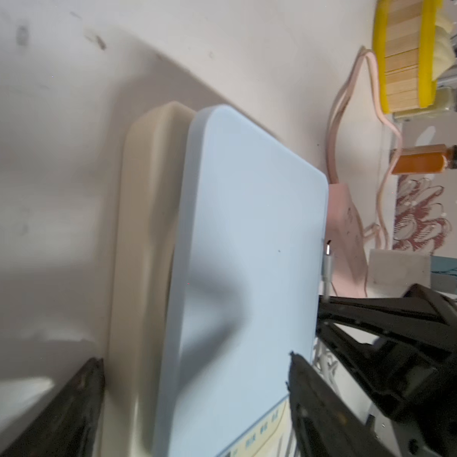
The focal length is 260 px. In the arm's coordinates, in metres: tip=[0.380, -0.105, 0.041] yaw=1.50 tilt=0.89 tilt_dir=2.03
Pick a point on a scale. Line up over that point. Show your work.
Scale: pixel (224, 198)
Where the gripper would land: (190, 368)
Error right in the picture ≈ 0.009 m
Error up in the picture ≈ 0.059 m
Picture right, in the arm's axes = (cos(yaw), sin(yaw)) = (cos(1.50), sin(1.50)) = (0.071, 0.997)
Picture up, in the arm's axes = (-sin(yaw), cos(yaw)) = (-0.997, 0.071)
Move = error right × picture right + error up × picture up = 0.009 × (0.071, 0.997) + 0.059 × (-0.997, 0.071) = (-0.058, 0.013) m
Target = tip + move = (0.380, -0.105) + (-0.058, 0.013) = (0.322, -0.092) m
Length of the move = √((-0.058)² + 0.013²) = 0.059 m
Lined up to begin with (within 0.02 m)? 0.059 ≥ 0.02, so no
